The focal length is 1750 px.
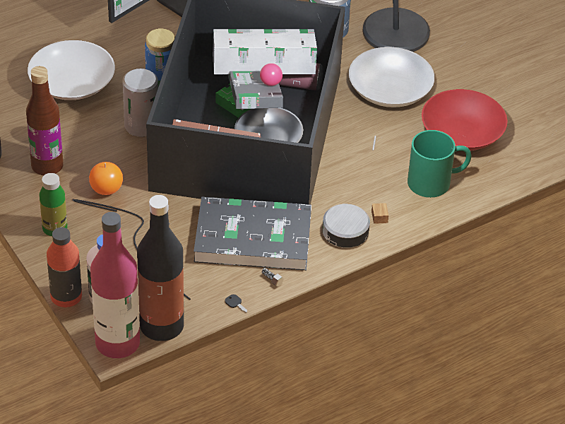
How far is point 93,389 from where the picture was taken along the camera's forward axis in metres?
4.099

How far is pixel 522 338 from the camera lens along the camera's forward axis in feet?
13.942

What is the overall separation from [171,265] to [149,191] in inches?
15.87

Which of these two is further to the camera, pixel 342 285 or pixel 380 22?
pixel 380 22

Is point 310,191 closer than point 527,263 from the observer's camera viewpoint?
Yes

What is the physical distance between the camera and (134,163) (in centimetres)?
329.7

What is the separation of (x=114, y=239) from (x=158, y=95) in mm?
464

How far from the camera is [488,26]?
3612mm

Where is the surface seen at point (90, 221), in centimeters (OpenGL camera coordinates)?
(-35.0, -1.7, -318.8)

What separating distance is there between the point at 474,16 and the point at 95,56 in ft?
2.594

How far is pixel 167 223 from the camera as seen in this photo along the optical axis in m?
2.835

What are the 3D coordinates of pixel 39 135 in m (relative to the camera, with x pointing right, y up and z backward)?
(-0.442, 0.139, -3.193)

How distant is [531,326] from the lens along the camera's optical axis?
4277 mm

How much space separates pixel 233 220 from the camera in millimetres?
3162

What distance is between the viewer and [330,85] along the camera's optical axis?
3.287 metres

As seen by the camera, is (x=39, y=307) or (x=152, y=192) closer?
(x=152, y=192)

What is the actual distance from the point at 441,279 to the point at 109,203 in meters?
1.370
